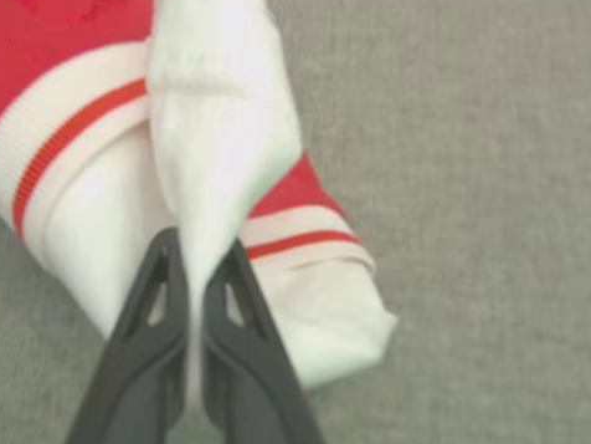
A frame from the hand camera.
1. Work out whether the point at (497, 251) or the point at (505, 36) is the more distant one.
the point at (505, 36)
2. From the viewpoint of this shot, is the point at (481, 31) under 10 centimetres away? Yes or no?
no
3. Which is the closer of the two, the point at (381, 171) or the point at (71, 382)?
the point at (71, 382)
